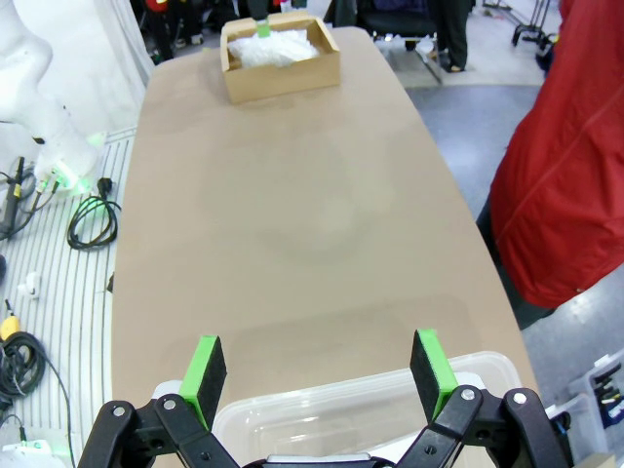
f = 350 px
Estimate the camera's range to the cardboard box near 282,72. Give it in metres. 0.677 m
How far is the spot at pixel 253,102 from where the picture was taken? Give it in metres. 0.716 m
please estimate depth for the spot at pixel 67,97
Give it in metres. 1.577 m
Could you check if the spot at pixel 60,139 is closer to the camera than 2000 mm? yes
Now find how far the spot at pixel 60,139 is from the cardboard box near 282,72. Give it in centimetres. 57.8 cm
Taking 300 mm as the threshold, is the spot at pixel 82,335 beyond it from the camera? yes
